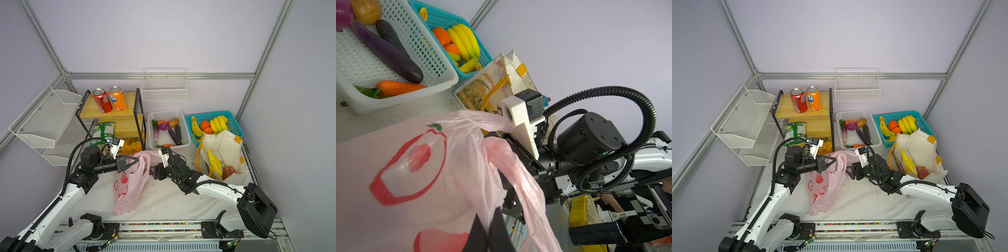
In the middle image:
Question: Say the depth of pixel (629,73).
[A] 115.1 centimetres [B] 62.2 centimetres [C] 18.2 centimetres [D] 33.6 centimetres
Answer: [B]

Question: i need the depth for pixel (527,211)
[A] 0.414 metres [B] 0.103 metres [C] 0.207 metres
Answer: [B]

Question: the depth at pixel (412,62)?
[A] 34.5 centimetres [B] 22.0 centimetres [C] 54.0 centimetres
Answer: [A]

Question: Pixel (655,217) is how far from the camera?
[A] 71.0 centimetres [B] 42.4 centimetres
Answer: [A]

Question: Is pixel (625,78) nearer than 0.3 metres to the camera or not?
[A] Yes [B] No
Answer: [B]

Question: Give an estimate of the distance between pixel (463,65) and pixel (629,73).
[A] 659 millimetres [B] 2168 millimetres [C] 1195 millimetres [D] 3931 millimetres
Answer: [A]

